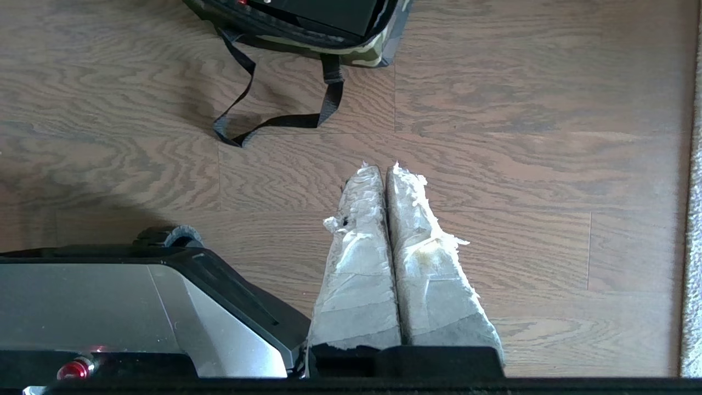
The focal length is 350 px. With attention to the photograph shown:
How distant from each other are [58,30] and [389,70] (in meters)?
0.572

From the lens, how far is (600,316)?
586 mm

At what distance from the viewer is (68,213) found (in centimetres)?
62.8

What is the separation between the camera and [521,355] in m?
0.599

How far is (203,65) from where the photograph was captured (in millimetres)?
590

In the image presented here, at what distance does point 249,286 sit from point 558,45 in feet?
1.897

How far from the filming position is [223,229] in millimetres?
611

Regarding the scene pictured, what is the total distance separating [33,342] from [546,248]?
27.29 inches

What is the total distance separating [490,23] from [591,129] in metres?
0.231

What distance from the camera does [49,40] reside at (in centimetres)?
60.4

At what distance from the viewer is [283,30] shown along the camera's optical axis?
420mm

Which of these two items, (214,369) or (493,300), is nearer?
(214,369)

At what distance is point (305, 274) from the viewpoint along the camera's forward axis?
606 mm

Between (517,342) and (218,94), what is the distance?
656mm

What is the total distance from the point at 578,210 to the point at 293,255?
473mm

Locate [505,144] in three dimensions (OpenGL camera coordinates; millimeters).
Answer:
(242, 89, -566)

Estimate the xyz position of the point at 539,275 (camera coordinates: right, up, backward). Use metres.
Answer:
(0.305, -0.124, -0.581)

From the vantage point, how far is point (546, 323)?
591mm

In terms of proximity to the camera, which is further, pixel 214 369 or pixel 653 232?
pixel 653 232

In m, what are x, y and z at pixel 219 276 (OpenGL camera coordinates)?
(-0.152, -0.085, -0.398)

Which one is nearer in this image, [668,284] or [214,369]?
[214,369]
